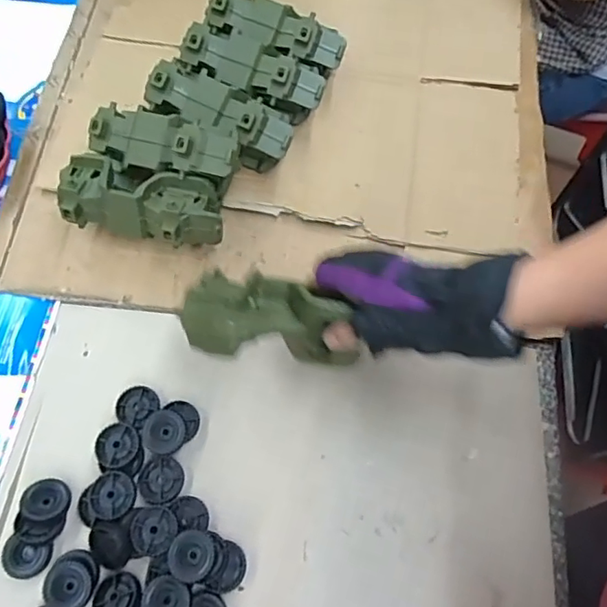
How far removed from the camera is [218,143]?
58.9cm

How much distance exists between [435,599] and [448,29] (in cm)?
73.4

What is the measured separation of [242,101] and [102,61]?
0.25 meters

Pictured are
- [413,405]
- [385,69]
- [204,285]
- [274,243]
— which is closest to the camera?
[204,285]

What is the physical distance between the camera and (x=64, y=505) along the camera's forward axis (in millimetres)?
531

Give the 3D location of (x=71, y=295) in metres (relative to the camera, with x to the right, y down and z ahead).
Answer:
(-0.267, -0.010, 0.633)

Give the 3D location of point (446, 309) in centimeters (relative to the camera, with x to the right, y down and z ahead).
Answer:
(11.1, 0.5, 42.7)

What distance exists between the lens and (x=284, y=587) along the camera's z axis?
1.724 feet

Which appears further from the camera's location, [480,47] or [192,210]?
[480,47]

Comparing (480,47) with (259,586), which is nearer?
(259,586)

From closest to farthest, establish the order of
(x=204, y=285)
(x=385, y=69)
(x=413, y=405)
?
(x=204, y=285), (x=413, y=405), (x=385, y=69)

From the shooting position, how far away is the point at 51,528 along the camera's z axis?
0.53m

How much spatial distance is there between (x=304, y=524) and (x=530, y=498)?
0.744 feet

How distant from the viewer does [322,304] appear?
50.1 cm

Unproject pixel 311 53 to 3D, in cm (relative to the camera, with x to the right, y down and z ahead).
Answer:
(1.0, -32.0, 69.9)

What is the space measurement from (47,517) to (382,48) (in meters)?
0.71

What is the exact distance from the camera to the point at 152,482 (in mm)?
549

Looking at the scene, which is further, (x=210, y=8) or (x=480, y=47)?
(x=480, y=47)

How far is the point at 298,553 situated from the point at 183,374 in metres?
0.22

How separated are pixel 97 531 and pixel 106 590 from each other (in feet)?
0.17

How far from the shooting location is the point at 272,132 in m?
0.64

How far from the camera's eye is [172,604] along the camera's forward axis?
0.50 meters

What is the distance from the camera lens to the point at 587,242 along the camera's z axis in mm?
389
